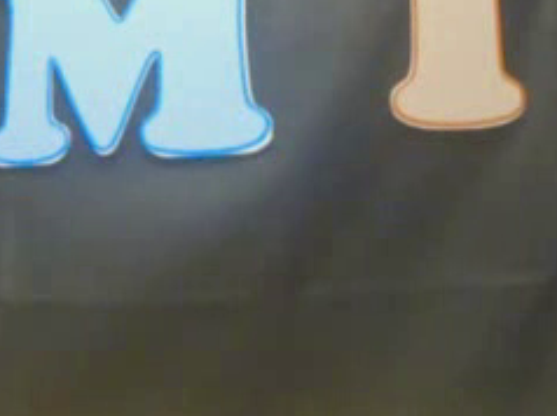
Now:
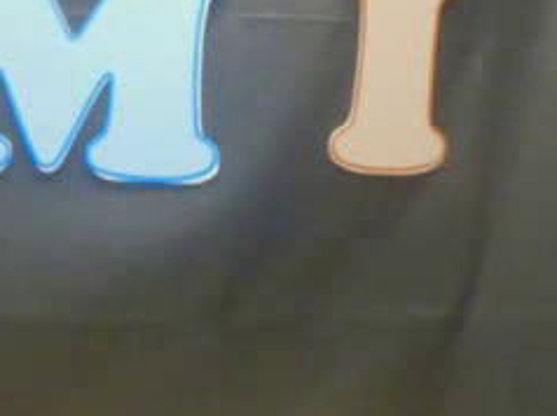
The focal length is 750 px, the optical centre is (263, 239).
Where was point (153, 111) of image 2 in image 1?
[201, 83]
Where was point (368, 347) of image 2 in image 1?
[457, 318]
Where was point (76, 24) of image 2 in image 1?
[120, 7]
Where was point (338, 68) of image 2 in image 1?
[391, 21]
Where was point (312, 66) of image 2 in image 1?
[363, 22]
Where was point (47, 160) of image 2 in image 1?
[104, 142]
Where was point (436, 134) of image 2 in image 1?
[510, 82]
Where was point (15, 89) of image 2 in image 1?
[69, 77]
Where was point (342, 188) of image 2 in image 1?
[413, 147]
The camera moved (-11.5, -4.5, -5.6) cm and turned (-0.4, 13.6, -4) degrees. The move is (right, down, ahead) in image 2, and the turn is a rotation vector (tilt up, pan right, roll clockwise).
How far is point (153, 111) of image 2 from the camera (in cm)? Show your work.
In image 1: (201, 83)
Lens distortion: too large to triangulate
Estimated depth ≈ 84.8 cm
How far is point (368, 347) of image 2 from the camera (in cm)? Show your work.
In image 1: (457, 318)
Lens distortion: too large to triangulate
Estimated depth ≈ 88.8 cm
